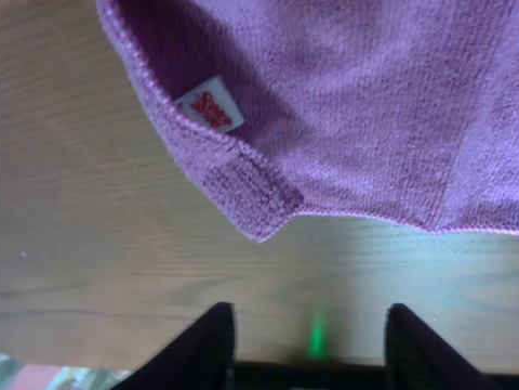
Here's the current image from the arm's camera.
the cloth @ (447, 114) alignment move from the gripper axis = right: 49 millimeters, up: 44 millimeters
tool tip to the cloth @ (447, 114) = 82 millimeters
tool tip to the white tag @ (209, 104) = 80 millimeters
